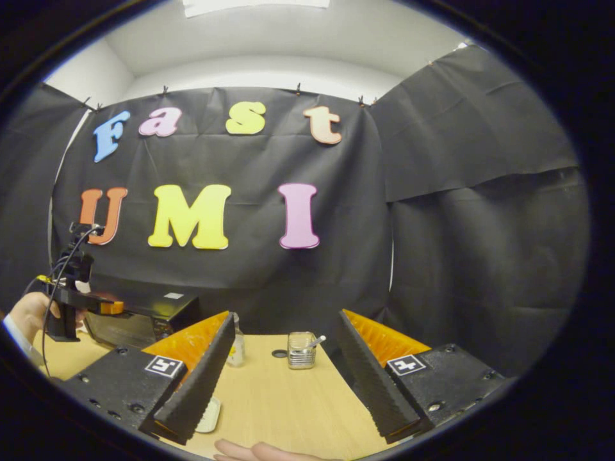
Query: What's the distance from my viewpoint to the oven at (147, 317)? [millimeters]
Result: 327mm
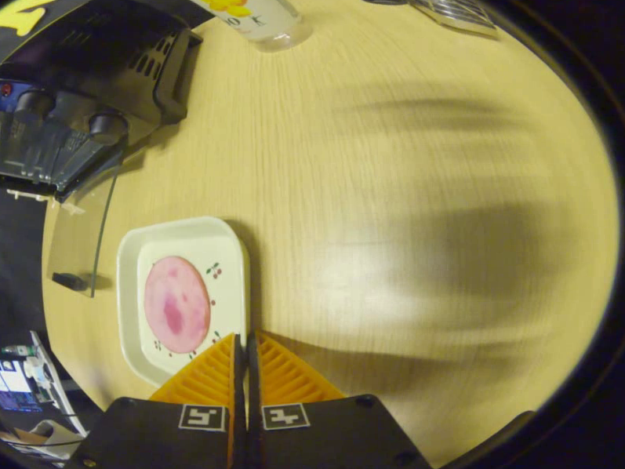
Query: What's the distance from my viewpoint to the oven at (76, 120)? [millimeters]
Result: 123mm
